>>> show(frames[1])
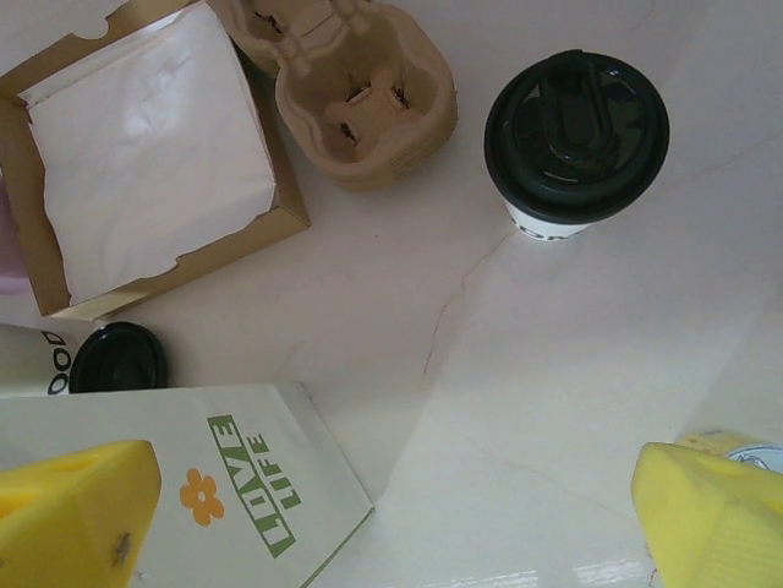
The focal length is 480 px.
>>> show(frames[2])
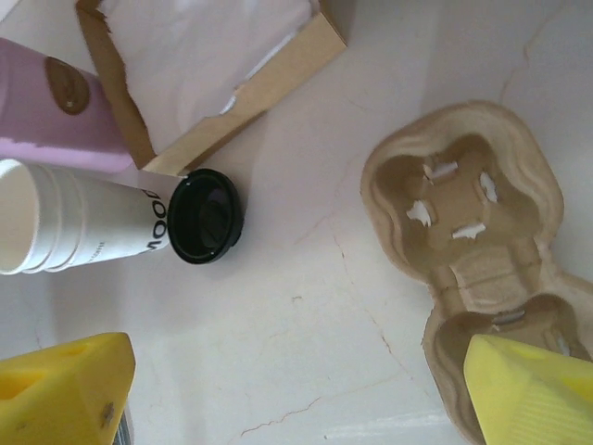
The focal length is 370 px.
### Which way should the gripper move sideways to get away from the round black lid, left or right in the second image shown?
Right

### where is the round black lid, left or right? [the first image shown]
Right

